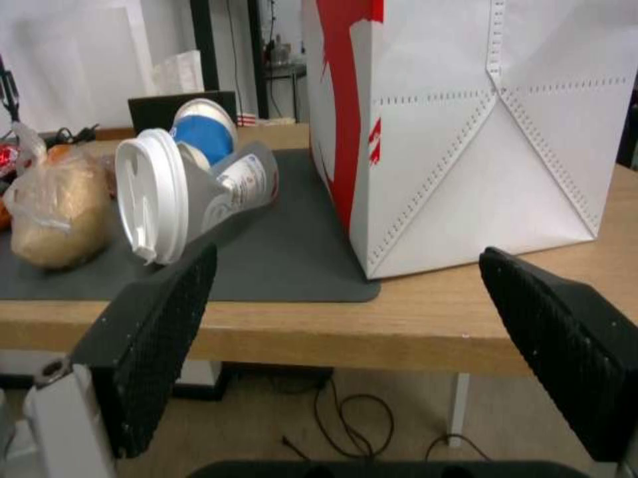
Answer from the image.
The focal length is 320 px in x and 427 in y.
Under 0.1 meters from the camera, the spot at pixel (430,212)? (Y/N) N.
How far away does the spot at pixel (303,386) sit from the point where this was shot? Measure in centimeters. The camera is 119.9 centimeters from the spot at pixel (303,386).
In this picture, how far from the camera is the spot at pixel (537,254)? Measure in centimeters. Approximately 23.6 centimeters.
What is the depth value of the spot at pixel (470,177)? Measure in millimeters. 215 millimeters.
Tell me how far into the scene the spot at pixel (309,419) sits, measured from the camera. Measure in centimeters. Somewhere near 108.9 centimeters.
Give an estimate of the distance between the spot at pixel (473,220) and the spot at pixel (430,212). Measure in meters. About 0.034 meters apart.
